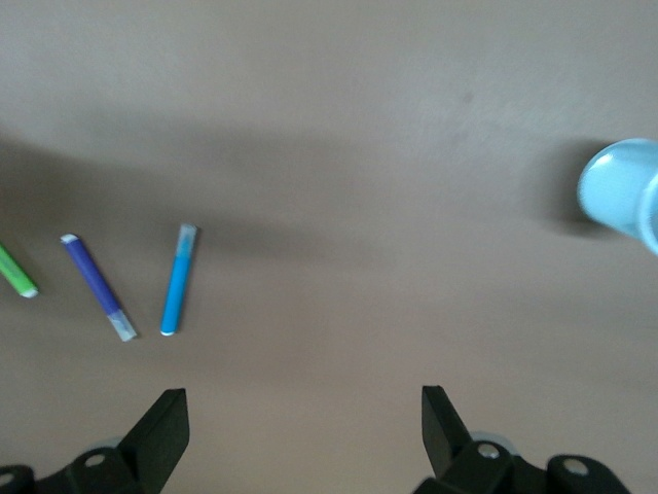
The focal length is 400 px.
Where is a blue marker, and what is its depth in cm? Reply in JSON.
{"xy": [74, 246], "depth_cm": 42.7}
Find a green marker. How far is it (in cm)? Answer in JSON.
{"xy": [12, 272], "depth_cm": 44.0}
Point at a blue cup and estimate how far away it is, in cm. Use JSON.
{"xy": [618, 185], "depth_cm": 31.5}
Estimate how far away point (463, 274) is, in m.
0.413
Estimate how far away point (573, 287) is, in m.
0.408
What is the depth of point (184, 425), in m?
0.146
